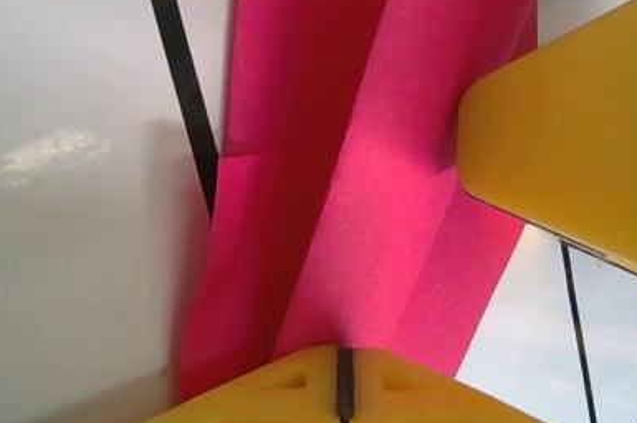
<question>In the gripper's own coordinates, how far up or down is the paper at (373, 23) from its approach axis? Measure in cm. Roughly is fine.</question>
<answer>Up: 4 centimetres.</answer>
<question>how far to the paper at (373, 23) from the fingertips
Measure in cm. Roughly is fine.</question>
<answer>5 centimetres.</answer>
